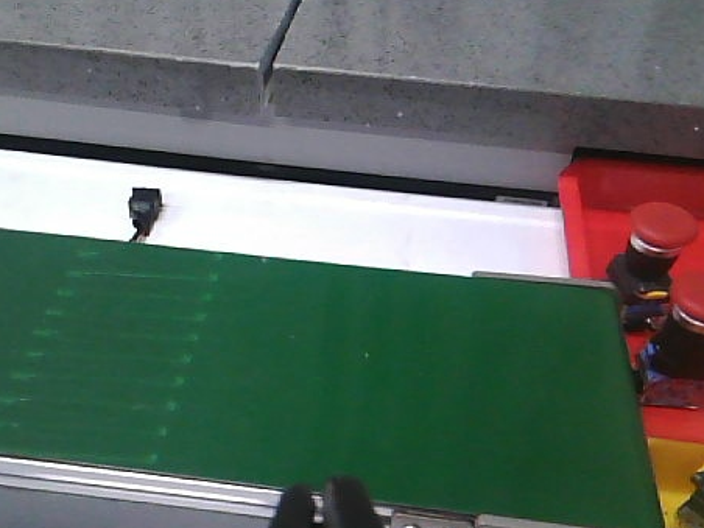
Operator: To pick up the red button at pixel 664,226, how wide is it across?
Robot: 35mm
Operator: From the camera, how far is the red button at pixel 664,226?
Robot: 434mm
